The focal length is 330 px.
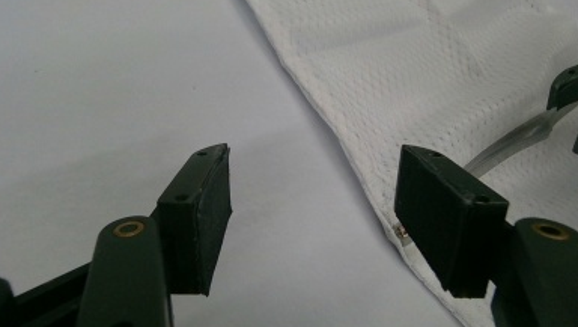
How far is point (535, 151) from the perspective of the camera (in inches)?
8.74

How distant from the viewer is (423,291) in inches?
6.30

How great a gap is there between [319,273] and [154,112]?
4.24 inches

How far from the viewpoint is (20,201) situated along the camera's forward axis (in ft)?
0.40

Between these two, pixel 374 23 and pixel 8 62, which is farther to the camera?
pixel 374 23

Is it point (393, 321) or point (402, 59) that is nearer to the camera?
point (393, 321)

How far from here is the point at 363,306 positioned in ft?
0.49

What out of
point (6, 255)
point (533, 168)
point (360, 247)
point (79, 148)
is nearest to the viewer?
point (6, 255)

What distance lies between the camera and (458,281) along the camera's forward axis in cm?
7.9

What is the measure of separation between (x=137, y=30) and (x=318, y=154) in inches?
4.50

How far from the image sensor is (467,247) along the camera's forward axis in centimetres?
7.5

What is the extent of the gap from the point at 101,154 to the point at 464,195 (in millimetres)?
137

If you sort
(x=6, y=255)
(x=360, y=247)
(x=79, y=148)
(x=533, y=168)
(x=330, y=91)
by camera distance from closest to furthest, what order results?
1. (x=6, y=255)
2. (x=79, y=148)
3. (x=360, y=247)
4. (x=330, y=91)
5. (x=533, y=168)

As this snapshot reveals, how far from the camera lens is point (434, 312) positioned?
6.20 inches

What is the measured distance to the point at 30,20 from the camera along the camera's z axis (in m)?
0.15

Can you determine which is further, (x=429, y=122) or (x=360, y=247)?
(x=429, y=122)

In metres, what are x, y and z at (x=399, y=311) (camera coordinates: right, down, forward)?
(0.051, 0.069, 0.152)

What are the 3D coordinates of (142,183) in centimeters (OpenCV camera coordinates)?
(-6.4, 0.8, 13.9)

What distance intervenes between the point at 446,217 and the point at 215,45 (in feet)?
0.48

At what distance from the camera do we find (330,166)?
0.561 feet

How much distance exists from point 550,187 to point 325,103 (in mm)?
160

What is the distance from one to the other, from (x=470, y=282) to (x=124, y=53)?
17.1 centimetres

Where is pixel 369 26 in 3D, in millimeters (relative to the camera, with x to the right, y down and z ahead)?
(54, -92, 219)
